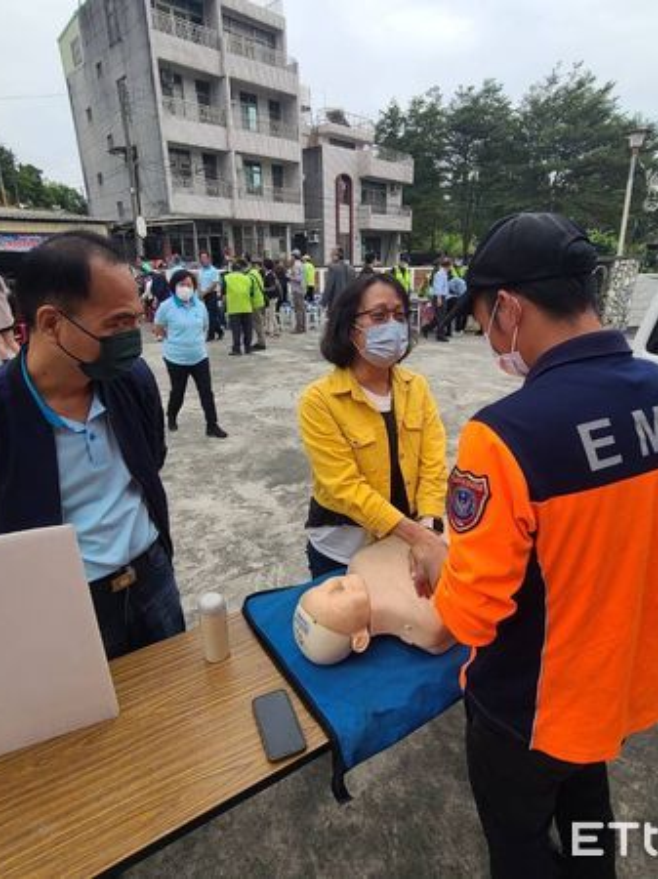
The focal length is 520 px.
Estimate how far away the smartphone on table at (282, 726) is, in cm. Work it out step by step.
Endpoints: (267, 692), (290, 759)
Actual span: about 16.8 cm
Span in the image = sqrt((290 - 267)^2 + (759 - 692)^2) = 71 px
Depth = focal length * actual span / span in the image = 520 * 16.8 / 71 = 123.0 cm
